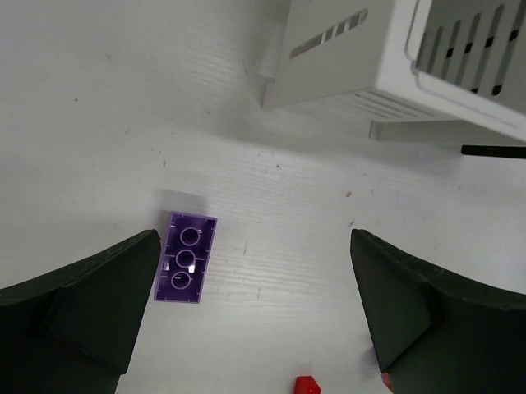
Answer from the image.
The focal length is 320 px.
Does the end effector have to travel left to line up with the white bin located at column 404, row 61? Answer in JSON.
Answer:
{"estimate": false}
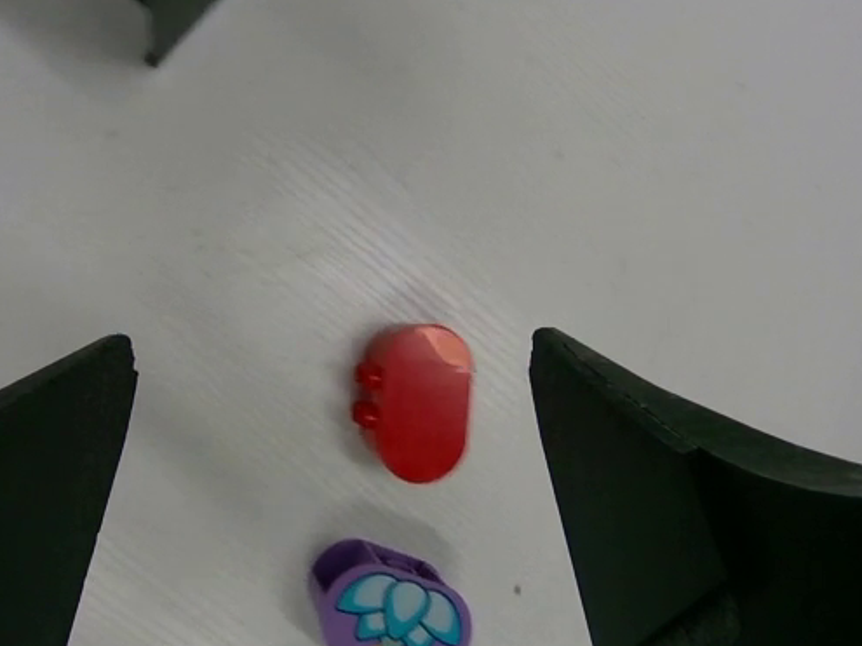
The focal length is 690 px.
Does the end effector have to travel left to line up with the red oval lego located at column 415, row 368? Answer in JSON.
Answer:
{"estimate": false}
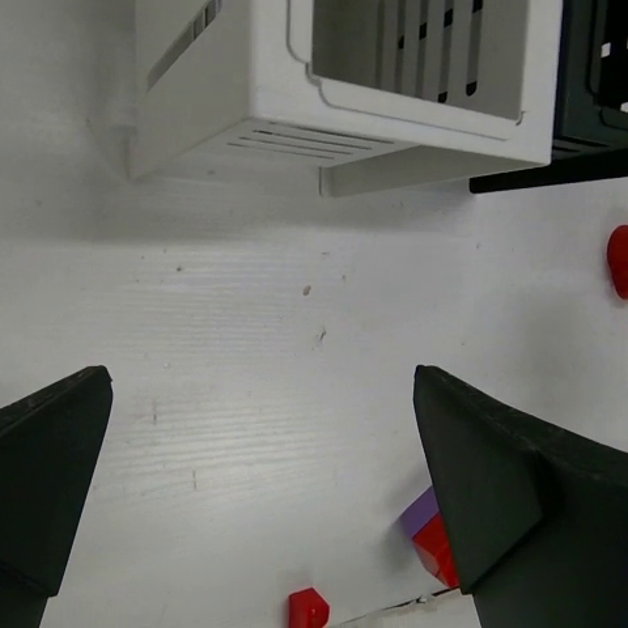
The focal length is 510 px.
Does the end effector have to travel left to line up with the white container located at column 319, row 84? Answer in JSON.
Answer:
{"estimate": false}
